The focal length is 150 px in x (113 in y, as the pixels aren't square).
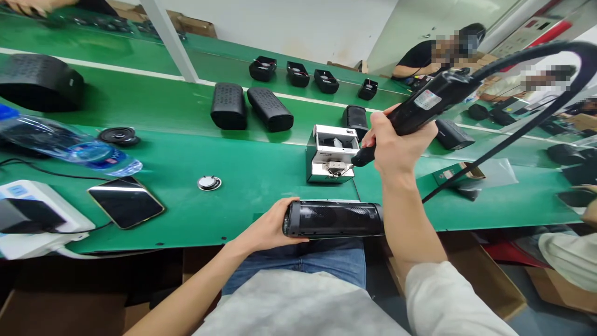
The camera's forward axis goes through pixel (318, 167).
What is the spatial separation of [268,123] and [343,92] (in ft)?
2.292

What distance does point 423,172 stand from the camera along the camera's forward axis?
632 millimetres

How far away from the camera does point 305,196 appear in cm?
43.4

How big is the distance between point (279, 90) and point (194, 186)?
878mm

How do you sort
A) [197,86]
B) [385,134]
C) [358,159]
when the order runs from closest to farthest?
[385,134]
[358,159]
[197,86]

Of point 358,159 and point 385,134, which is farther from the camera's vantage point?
point 358,159

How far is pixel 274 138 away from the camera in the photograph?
58.6 centimetres

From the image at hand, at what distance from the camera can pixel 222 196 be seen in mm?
378

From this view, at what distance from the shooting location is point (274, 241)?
0.299 meters

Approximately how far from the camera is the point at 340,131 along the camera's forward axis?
0.424 meters

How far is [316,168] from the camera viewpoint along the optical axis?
1.335ft

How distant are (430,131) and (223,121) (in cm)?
55.3

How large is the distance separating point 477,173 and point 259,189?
2.421 ft

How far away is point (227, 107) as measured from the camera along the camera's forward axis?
18.22 inches

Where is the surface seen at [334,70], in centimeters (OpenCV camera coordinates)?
(12.1, -98.7, 112.1)

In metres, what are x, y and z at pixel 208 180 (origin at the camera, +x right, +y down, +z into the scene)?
(-0.281, 0.044, 0.374)

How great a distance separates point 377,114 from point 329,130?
230mm

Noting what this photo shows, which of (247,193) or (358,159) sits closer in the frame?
(358,159)

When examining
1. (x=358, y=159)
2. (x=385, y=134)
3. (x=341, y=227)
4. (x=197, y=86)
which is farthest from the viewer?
(x=197, y=86)

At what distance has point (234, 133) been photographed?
0.530 m

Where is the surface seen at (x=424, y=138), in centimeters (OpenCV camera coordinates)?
(13.2, -4.9, 18.2)

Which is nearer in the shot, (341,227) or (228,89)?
(341,227)

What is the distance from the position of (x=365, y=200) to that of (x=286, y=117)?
1.502ft
